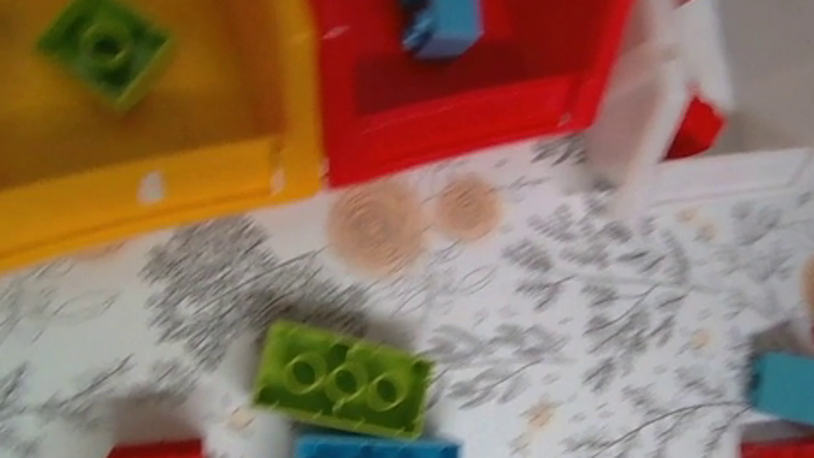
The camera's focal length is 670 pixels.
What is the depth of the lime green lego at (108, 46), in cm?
22.9
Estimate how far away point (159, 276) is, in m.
0.247
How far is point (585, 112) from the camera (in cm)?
27.9
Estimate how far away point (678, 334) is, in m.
0.335
